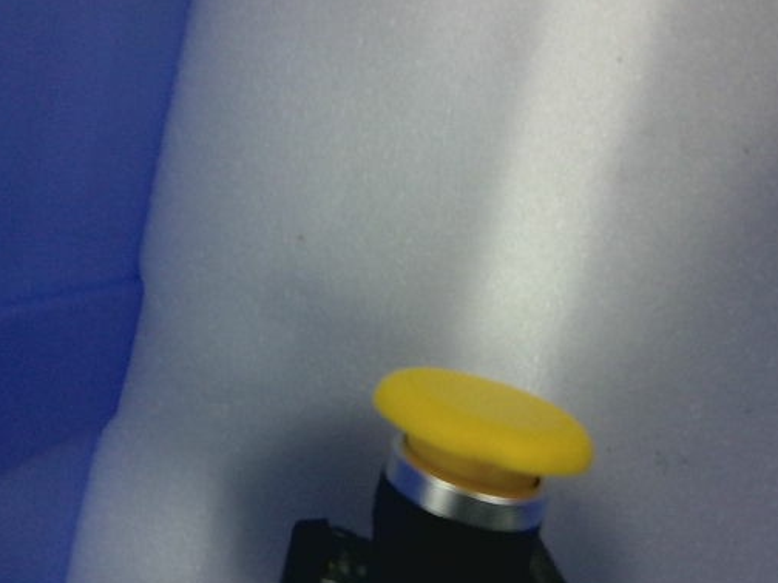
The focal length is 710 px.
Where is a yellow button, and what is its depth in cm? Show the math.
Pixel: (488, 437)
Endpoints: (374, 399), (585, 469)
Span in the image = sqrt((585 - 374)^2 + (469 - 399)^2) = 222 px
True span: about 4.4 cm
Distance from the camera = focal length * true span / span in the image = 710 * 4.4 / 222 = 14.1 cm
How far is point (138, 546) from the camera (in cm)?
17.2
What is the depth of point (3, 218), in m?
0.11
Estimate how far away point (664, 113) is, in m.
0.15
